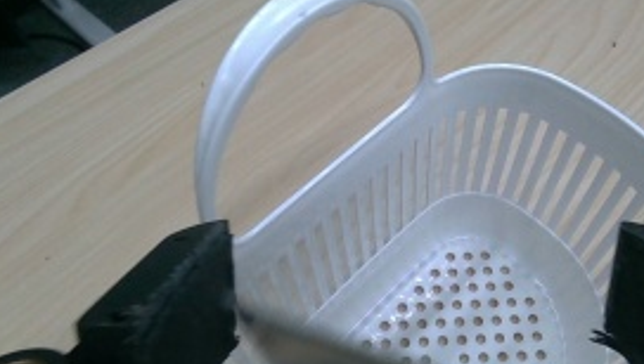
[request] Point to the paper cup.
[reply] not in the image
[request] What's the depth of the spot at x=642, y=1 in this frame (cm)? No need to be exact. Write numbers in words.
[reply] thirty-five centimetres
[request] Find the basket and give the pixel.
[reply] x=488, y=289
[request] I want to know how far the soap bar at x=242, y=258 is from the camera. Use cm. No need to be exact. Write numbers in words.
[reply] soap bar not found
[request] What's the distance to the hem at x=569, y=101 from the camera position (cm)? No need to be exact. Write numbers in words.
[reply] no hem visible
